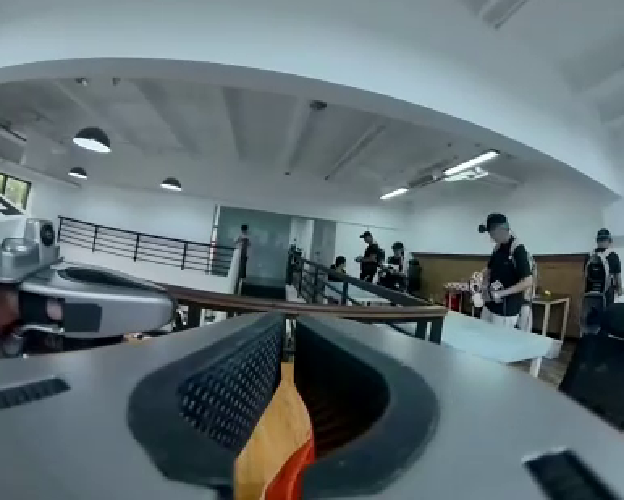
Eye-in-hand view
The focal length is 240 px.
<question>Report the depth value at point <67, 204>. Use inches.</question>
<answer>203.5 inches</answer>
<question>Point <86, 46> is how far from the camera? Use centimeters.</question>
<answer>77.7 centimeters</answer>
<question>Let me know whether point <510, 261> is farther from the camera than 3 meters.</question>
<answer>No</answer>
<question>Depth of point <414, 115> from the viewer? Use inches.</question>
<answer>53.2 inches</answer>
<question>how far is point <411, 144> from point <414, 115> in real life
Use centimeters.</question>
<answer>334.7 centimeters</answer>
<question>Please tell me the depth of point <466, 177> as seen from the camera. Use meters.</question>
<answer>3.902 meters</answer>
